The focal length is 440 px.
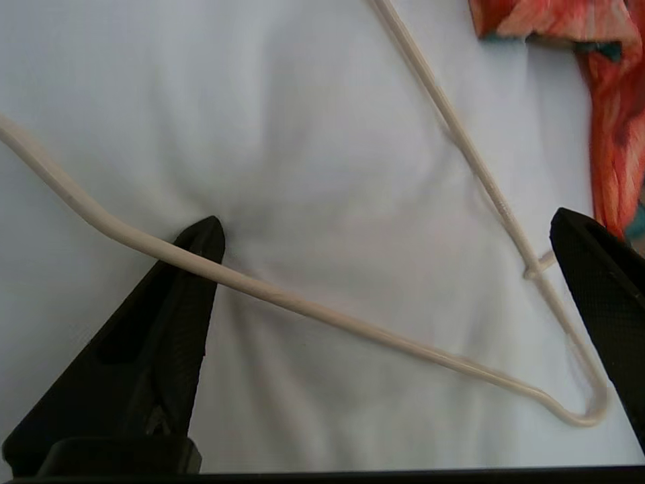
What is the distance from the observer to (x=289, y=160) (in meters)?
0.11

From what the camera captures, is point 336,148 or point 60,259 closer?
point 60,259

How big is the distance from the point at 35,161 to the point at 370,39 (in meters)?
0.09

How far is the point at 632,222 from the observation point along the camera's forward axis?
0.659 ft

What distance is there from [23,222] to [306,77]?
73mm

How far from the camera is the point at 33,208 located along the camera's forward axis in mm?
82

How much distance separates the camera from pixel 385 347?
118 millimetres

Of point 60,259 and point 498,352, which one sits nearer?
point 60,259

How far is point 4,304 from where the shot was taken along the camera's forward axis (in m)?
0.08

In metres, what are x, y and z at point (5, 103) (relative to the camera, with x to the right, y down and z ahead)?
(-0.057, -0.025, 0.082)

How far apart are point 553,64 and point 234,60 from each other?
13.9 centimetres

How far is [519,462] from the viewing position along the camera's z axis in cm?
13.8

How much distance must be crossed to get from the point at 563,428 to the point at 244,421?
12.1cm

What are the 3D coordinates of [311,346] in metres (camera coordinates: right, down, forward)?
(-0.002, 0.026, 0.107)

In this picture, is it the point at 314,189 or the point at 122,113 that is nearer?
the point at 122,113

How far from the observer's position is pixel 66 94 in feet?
0.28

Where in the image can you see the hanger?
(295,303)

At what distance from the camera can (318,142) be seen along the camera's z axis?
0.12 metres
